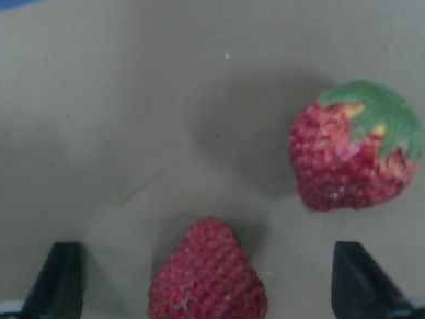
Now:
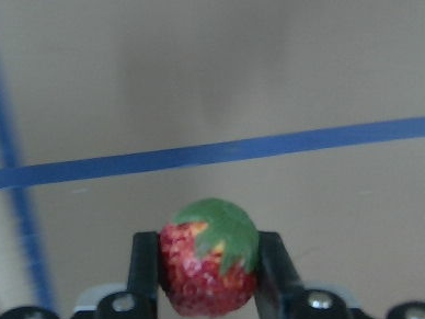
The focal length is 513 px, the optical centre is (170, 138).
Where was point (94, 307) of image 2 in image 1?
on the gripper
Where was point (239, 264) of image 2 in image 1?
moved
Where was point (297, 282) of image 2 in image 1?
on the gripper
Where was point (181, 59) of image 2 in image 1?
out of view
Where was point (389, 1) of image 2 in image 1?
out of view
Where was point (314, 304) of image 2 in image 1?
on the gripper
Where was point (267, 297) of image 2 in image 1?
on the gripper
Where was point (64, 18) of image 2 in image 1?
out of view
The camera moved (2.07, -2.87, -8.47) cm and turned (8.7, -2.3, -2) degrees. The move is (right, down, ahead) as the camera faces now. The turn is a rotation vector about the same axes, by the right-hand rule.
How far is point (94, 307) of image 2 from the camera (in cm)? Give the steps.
Same point in image 1: it moves with the camera, so can't triangulate
Depth ~ 11.3 cm
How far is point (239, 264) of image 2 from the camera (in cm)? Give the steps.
Same point in image 1: it moved, so can't triangulate
Depth ~ 13.2 cm
